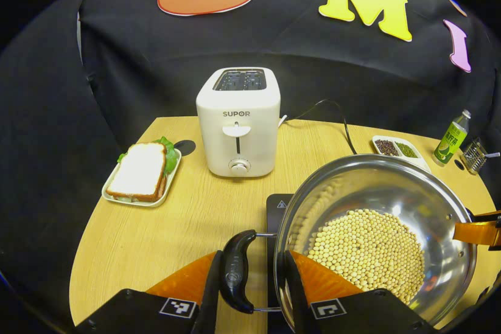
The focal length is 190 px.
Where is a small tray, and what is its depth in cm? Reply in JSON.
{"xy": [128, 201], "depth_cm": 26.1}
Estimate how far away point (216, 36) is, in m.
0.371
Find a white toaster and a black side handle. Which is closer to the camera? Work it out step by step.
White toaster: at (238, 98), depth ≈ 23.1 cm
Black side handle: at (233, 271), depth ≈ 11.6 cm
Depths: 11.6 < 23.1
Answer: black side handle
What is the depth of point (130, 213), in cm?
26.4
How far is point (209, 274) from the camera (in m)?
0.105
